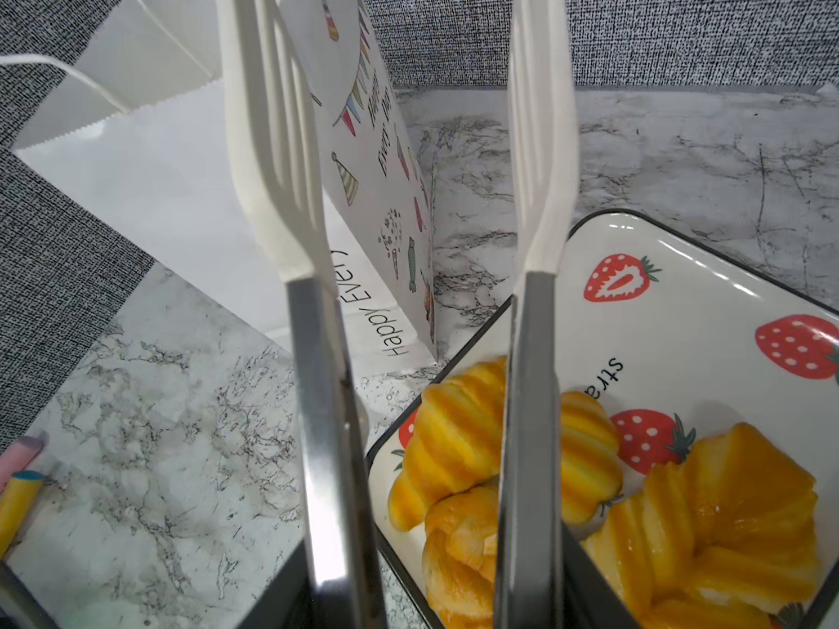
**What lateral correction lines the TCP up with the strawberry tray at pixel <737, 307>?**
Right: 24.6 centimeters.

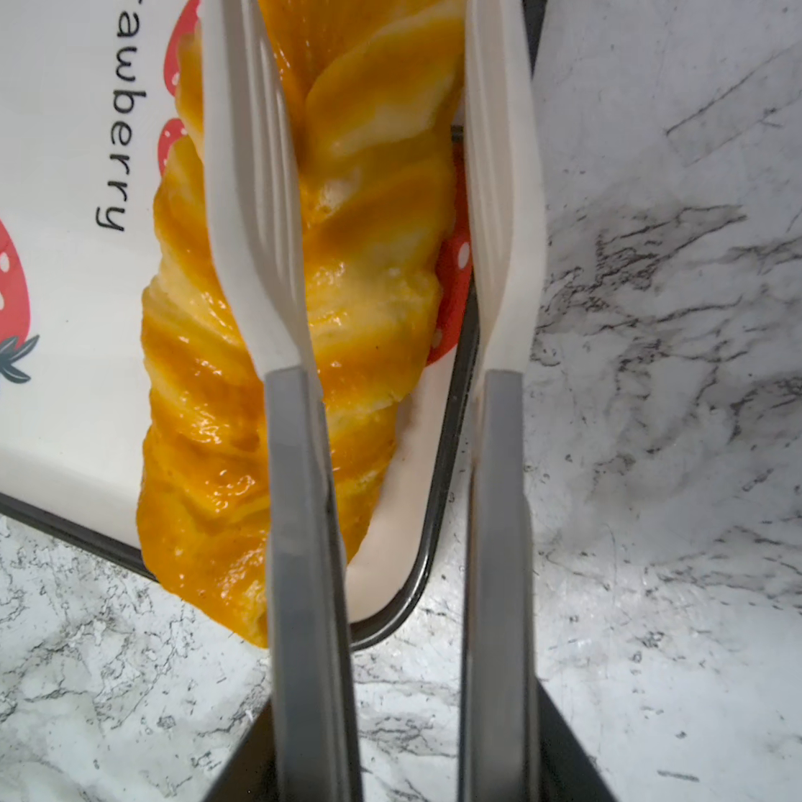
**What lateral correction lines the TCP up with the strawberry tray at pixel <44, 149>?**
Left: 15.7 centimeters.

